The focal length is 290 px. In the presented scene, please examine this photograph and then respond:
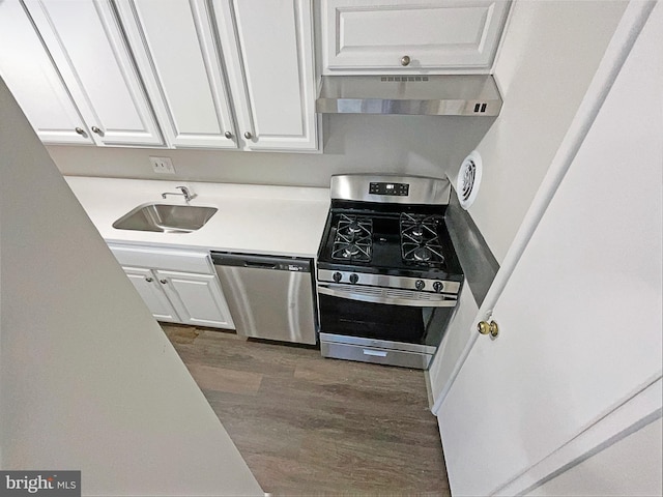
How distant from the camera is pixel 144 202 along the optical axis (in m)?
1.85

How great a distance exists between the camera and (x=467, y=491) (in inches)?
43.4

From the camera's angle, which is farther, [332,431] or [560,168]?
[332,431]

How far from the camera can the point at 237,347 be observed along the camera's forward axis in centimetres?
195

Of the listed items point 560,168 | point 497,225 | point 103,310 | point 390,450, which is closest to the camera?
point 103,310

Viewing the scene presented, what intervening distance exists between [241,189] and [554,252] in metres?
1.70

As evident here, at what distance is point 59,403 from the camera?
34 cm

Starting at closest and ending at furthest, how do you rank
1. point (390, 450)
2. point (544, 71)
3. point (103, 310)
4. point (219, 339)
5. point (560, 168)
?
point (103, 310), point (560, 168), point (544, 71), point (390, 450), point (219, 339)

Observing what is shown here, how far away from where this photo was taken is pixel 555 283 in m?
0.64

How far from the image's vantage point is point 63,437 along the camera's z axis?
34cm

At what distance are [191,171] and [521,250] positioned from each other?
191cm

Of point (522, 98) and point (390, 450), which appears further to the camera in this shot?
point (390, 450)

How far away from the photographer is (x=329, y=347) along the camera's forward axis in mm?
1770

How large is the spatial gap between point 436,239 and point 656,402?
112 centimetres

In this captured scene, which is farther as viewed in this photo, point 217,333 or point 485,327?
point 217,333

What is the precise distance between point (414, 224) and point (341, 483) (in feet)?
4.42

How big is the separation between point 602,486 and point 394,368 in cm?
134

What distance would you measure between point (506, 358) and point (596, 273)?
0.42 meters

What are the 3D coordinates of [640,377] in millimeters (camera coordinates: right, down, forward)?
(482, 201, 445)

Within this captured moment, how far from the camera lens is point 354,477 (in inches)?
53.6

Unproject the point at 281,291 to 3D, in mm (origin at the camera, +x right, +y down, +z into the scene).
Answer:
(-273, 234, 1551)

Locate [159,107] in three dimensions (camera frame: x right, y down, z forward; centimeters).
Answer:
(-87, -71, 144)

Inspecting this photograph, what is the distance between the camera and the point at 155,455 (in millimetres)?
522
